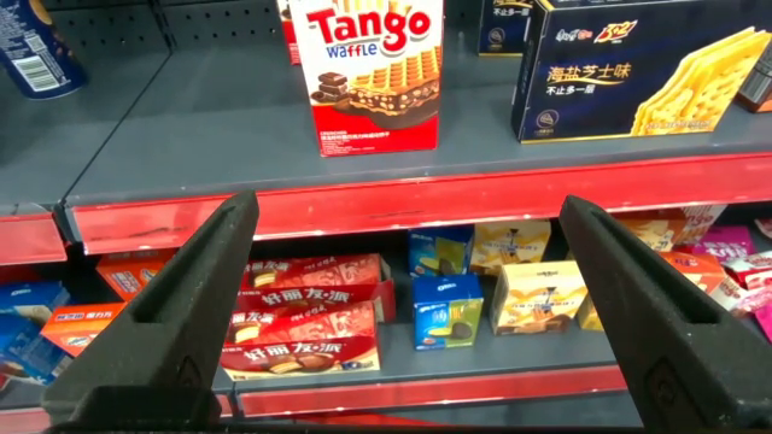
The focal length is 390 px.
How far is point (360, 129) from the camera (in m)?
0.285
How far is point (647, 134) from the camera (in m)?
0.307
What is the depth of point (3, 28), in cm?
34.7
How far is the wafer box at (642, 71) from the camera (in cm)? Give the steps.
Physical size ≈ 15.8 cm
Edge pixels: (520, 71), (749, 71)
Apparent size = 749 − 520 = 229 px
Distance from the camera = focal length × physical size / apparent size = 390 × 15.8 / 229 = 26.9 cm
